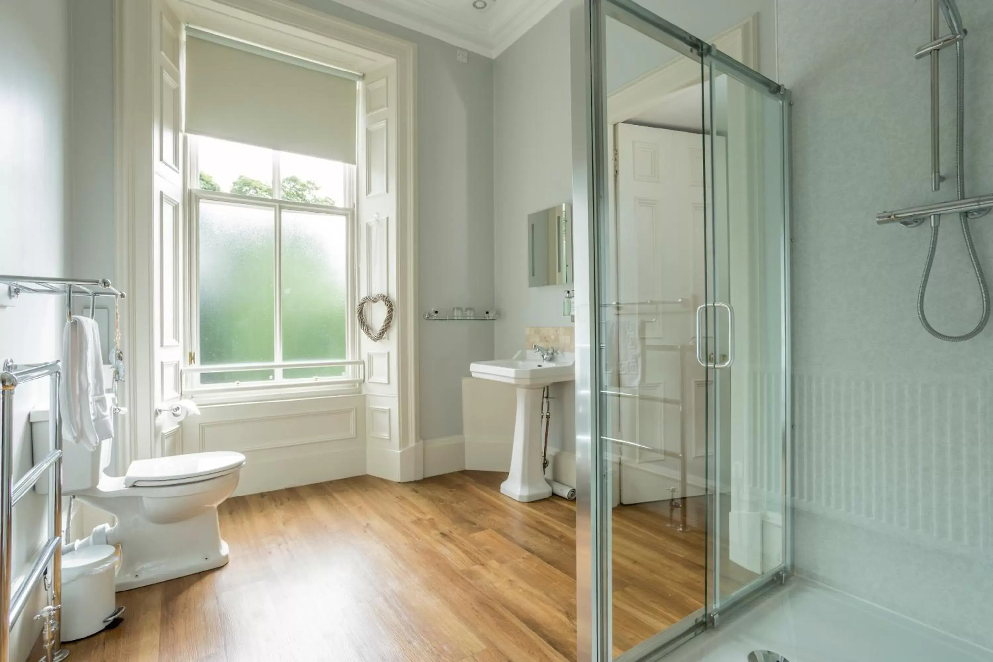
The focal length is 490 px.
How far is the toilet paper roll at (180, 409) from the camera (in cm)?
274.0
